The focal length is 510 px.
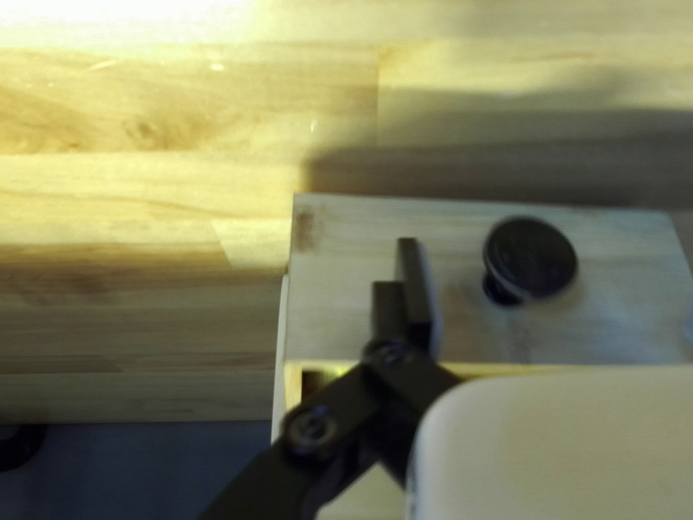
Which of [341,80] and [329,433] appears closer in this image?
[329,433]

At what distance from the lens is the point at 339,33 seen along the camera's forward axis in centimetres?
14.8

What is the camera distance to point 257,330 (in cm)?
35.4

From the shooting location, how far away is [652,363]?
176mm

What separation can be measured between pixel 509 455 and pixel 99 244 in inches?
9.31

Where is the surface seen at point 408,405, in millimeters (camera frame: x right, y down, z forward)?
(11, 26, 92)

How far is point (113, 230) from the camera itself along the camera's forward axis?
24.0 centimetres

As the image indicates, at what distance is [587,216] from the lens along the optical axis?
204 millimetres

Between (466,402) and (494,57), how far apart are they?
4.74 inches

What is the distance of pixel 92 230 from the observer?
241 mm

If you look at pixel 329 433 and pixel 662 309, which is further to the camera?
pixel 662 309

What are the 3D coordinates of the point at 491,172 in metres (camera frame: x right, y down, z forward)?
(0.058, -0.035, 0.205)

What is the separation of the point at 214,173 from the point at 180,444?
1.663 feet

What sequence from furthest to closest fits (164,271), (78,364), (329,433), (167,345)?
(78,364)
(167,345)
(164,271)
(329,433)

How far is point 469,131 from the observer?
185 mm

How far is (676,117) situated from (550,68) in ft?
0.187

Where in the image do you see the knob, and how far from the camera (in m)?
[529, 262], 0.163 m

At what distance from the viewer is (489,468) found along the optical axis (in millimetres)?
65
